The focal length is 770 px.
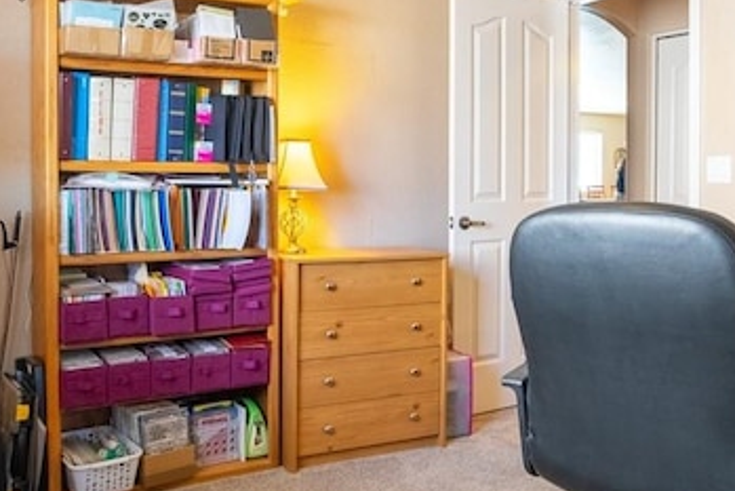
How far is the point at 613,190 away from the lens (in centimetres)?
711

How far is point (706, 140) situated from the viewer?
11.3 feet

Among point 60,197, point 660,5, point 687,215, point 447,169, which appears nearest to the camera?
point 687,215

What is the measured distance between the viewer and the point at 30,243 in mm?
2944

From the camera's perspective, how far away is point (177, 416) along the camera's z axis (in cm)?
295

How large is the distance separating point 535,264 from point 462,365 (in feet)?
6.55

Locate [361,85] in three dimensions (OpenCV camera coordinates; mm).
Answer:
(-31, -764, 3637)

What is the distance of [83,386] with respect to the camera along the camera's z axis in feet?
8.99

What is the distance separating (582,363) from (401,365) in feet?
5.71

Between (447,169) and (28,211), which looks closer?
(28,211)

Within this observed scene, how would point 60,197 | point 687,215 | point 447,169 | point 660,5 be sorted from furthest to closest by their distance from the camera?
point 660,5 > point 447,169 > point 60,197 > point 687,215

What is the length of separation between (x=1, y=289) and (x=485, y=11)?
2.52m

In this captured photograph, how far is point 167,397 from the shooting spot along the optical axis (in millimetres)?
2947

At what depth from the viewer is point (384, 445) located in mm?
3280

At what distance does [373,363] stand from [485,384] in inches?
35.6

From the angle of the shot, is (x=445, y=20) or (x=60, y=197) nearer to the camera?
(x=60, y=197)

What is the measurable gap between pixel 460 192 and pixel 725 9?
1414mm

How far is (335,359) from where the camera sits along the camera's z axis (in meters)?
3.13

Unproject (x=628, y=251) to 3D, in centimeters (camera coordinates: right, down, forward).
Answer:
(48, 1, 143)

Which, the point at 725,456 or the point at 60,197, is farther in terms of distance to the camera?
the point at 60,197

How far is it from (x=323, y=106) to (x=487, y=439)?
65.9 inches

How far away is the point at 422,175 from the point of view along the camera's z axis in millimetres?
3848

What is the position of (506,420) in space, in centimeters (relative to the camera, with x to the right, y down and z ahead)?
(67, 84, 381)
